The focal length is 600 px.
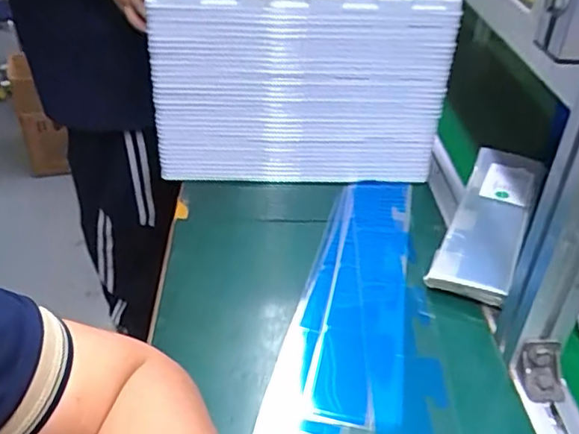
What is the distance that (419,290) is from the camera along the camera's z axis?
583 millimetres

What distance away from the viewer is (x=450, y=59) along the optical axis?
67.3 cm

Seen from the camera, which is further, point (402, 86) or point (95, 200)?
point (95, 200)

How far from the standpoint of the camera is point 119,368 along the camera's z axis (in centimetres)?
36.0

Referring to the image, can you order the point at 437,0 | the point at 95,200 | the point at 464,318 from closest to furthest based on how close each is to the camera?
the point at 464,318
the point at 437,0
the point at 95,200

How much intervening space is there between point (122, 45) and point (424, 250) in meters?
0.52

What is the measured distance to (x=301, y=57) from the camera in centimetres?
66.5

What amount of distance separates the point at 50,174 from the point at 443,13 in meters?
1.84

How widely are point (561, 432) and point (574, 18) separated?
0.968ft

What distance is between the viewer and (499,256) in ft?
1.86

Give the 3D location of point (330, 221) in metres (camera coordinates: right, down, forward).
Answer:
(0.046, 0.006, 0.667)

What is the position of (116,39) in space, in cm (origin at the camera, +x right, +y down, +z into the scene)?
(-24.7, -25.1, 87.6)

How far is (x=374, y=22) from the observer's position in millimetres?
640

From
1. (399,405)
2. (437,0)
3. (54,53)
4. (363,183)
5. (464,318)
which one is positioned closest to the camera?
(399,405)

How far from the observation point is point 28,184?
225.3 centimetres

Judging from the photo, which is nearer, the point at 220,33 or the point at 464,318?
the point at 464,318

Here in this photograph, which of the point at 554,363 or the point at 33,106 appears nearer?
the point at 554,363

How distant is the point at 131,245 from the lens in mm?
1239

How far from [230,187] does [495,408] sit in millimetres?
405

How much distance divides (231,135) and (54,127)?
1.54 metres

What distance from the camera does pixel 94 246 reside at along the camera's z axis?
130.0cm

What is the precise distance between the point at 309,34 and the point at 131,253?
74.2 centimetres

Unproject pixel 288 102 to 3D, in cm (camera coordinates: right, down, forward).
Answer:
(-0.2, -12.9, 69.4)
